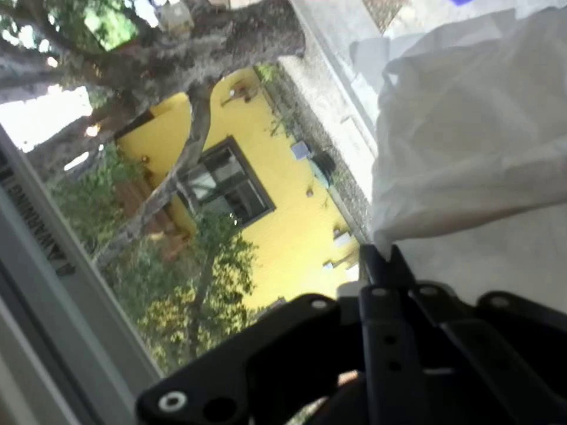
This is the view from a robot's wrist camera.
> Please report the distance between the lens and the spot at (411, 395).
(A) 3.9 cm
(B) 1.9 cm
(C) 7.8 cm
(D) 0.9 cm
C
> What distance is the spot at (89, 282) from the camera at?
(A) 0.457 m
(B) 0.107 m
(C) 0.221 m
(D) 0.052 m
C
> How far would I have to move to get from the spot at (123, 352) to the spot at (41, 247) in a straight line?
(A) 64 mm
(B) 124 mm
A
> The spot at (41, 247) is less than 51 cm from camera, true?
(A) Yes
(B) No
A
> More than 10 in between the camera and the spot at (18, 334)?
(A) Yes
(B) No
B
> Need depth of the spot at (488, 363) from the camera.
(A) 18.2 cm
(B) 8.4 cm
B
